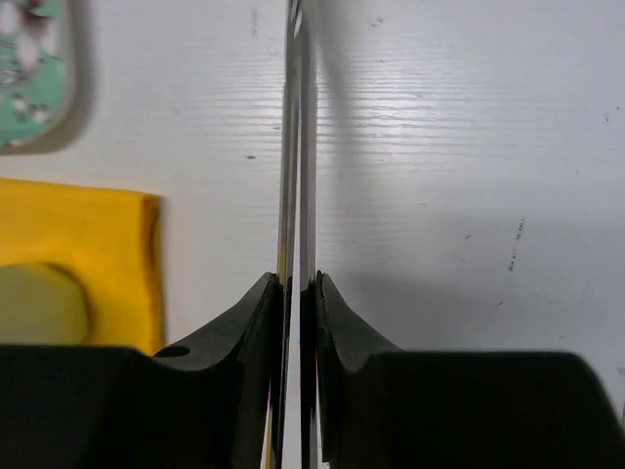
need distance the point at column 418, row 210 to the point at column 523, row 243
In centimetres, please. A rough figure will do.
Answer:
It's about 5 centimetres.
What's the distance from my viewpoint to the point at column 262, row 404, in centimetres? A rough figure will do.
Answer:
It's about 10 centimetres away.
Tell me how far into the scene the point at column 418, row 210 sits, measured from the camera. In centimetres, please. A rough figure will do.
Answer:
Looks like 19 centimetres.
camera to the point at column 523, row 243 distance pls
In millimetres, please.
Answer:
Depth: 182 millimetres.
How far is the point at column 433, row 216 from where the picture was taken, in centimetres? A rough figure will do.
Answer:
Maybe 19 centimetres.
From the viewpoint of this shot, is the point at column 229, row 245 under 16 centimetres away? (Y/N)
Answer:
N.
